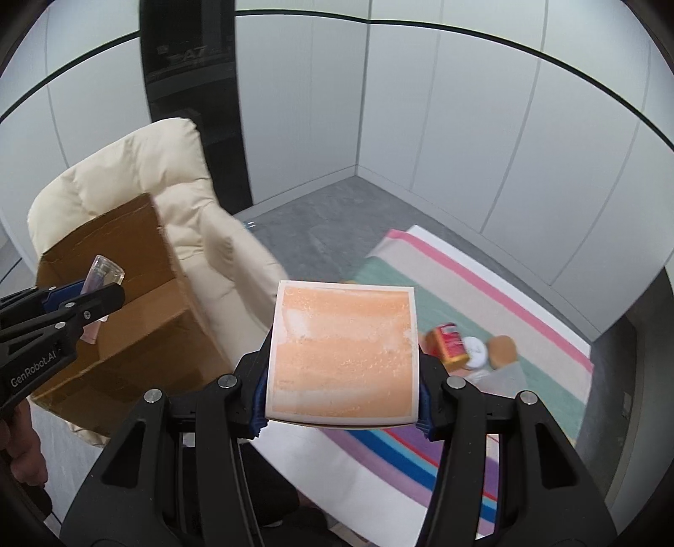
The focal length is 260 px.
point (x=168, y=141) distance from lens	452mm.
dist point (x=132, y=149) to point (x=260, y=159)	761mm.
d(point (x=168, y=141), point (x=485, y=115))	1166mm.
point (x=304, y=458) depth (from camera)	266mm.
